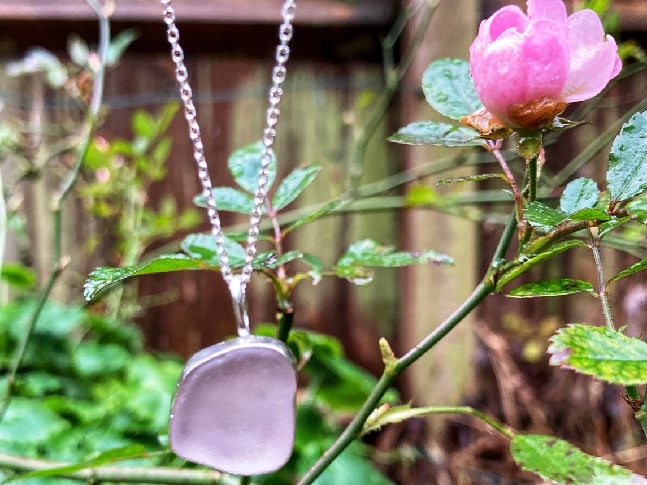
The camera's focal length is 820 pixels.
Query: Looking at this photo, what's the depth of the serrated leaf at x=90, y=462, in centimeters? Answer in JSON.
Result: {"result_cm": 16.0}
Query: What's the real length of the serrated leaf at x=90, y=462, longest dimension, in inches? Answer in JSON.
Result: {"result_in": 1.0}
